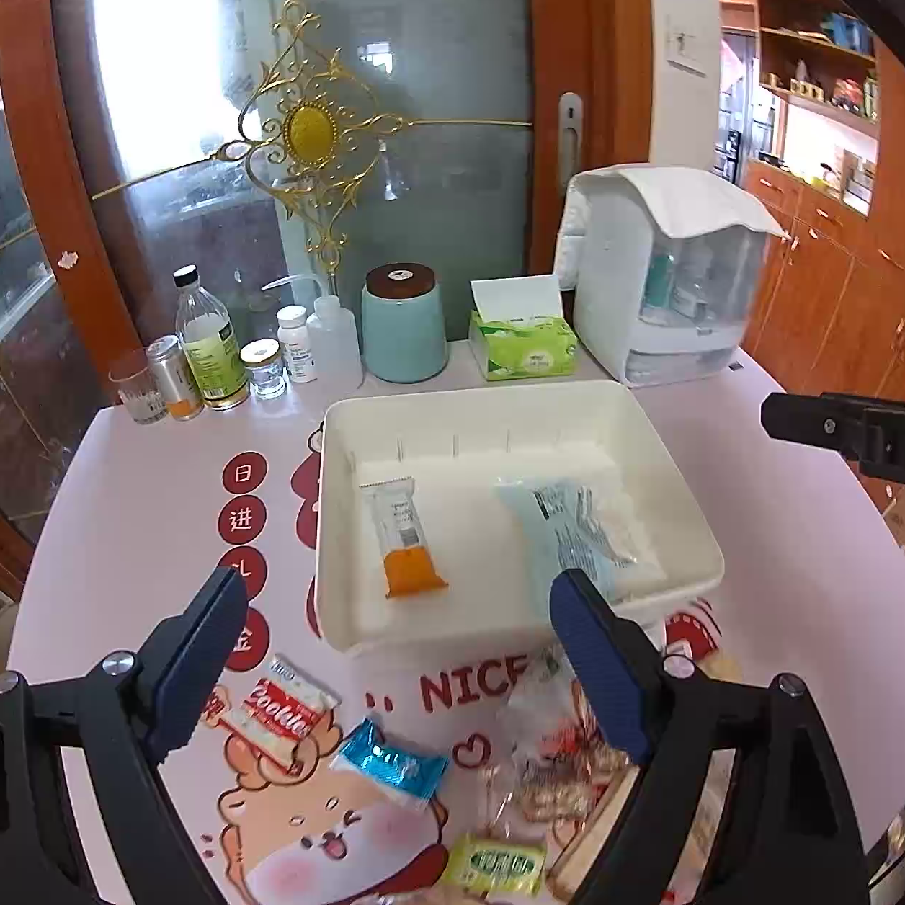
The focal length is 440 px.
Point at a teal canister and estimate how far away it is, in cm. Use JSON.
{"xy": [404, 326], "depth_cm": 51.3}
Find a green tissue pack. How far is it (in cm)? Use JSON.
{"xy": [523, 344], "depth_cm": 53.0}
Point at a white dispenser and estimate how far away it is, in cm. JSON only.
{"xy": [663, 272], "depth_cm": 42.6}
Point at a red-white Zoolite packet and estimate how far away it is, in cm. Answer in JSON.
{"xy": [271, 711], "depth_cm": 28.9}
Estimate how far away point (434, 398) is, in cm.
42.5
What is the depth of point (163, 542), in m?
0.424
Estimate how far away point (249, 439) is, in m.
0.525
